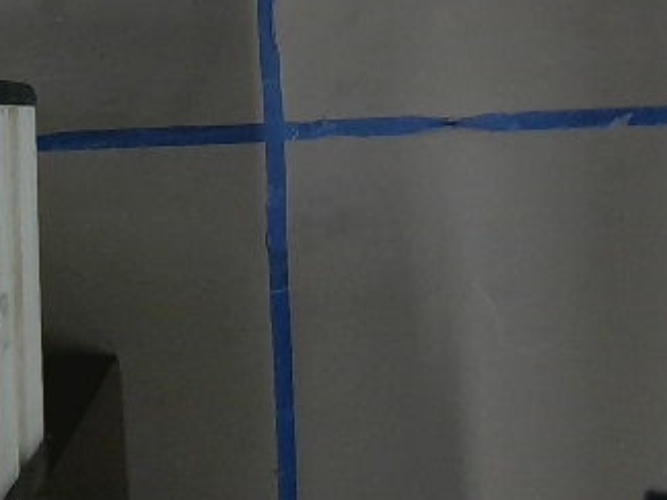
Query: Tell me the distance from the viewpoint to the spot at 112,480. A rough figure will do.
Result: approx. 48 centimeters
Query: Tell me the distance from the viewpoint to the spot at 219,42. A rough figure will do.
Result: approx. 48 centimeters
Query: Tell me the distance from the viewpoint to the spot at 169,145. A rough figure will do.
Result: approx. 49 centimeters
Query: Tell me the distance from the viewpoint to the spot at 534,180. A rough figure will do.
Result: approx. 50 centimeters
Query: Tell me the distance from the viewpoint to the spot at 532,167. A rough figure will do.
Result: approx. 50 centimeters
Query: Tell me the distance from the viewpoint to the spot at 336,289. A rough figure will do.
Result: approx. 51 centimeters
